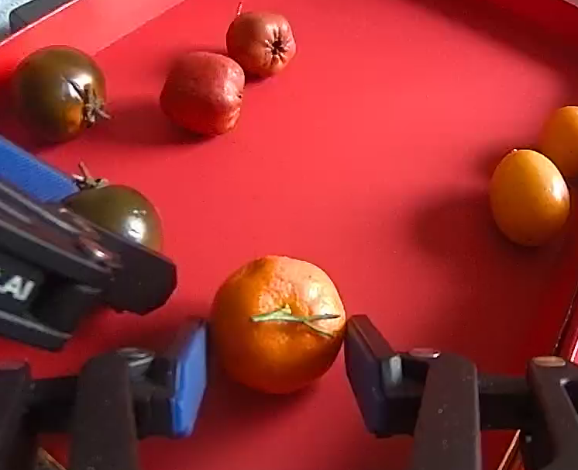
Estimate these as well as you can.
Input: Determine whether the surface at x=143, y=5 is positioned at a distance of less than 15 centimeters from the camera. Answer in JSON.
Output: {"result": false}
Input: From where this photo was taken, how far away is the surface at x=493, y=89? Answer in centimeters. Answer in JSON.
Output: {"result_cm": 27.2}
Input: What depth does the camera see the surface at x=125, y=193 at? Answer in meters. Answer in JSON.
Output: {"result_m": 0.173}
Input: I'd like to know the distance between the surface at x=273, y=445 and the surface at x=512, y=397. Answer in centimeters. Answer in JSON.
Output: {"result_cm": 8.8}
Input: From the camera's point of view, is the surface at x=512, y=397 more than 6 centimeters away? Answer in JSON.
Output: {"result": true}
